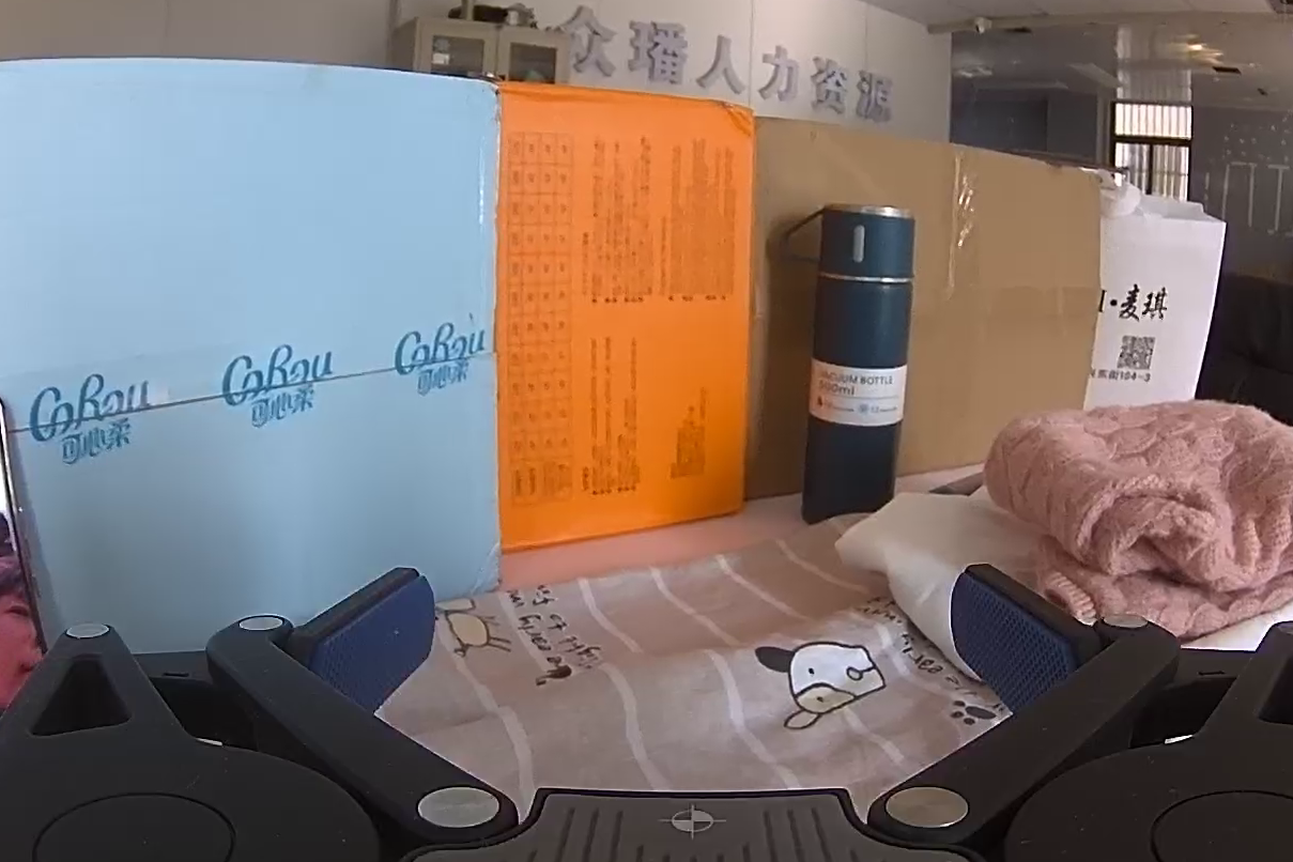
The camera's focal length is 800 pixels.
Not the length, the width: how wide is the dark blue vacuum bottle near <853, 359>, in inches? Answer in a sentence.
The width across the dark blue vacuum bottle near <853, 359> works out to 2.6 in.
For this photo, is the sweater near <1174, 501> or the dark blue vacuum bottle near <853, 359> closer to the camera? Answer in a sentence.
Of the two, the sweater near <1174, 501> and the dark blue vacuum bottle near <853, 359>, the one nearest the camera is the sweater.
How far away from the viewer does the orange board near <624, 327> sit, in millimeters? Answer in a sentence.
Looking through the camera, the orange board near <624, 327> is about 504 mm away.
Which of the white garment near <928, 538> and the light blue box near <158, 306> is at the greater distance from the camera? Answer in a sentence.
Looking at the white garment near <928, 538> and the light blue box near <158, 306>, the one further back is the white garment.
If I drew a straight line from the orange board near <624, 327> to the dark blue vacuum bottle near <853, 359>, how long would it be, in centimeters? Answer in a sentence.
A string stretched from the orange board near <624, 327> to the dark blue vacuum bottle near <853, 359> would measure 15.2 cm.
